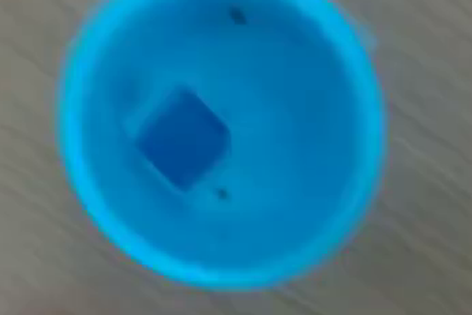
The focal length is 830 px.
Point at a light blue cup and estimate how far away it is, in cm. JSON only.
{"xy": [221, 116], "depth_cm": 32.4}
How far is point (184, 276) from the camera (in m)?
0.264
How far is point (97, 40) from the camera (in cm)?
25.6
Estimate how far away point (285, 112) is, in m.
0.320
